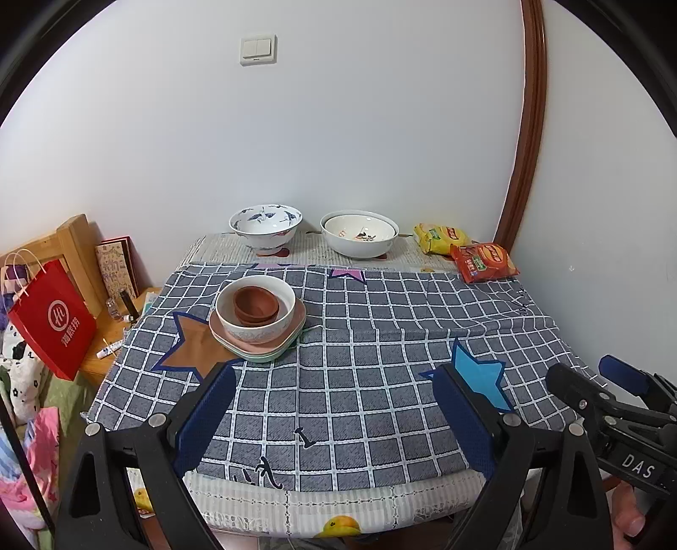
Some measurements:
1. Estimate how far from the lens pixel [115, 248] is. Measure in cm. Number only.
61.9
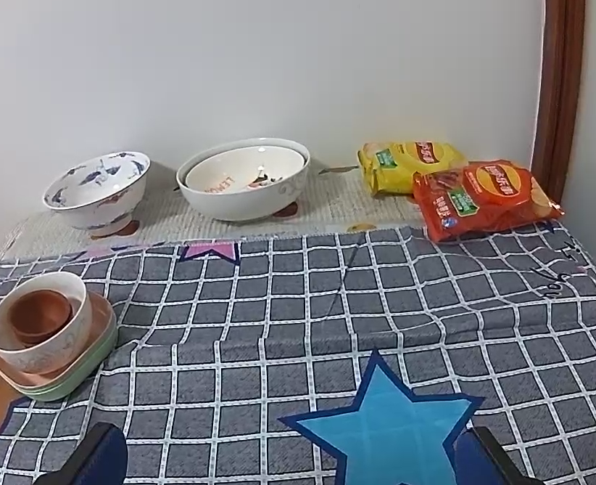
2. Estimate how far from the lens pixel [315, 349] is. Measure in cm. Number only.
40.3
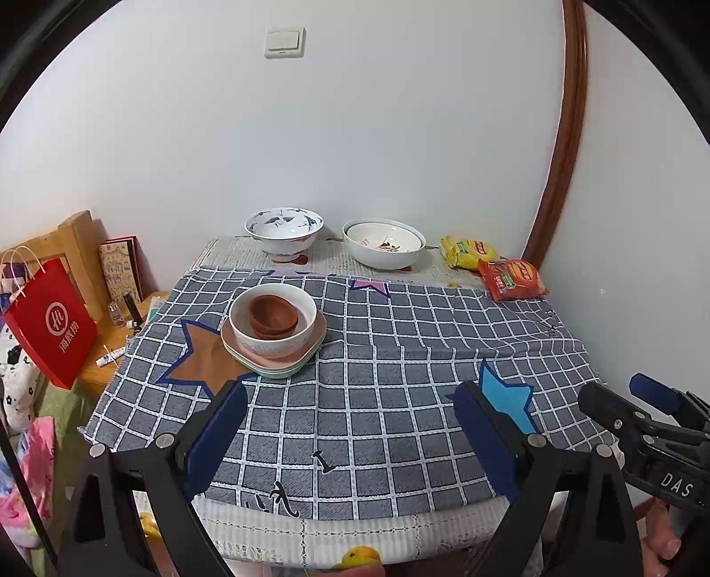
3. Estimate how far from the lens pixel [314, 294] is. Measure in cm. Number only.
50.8
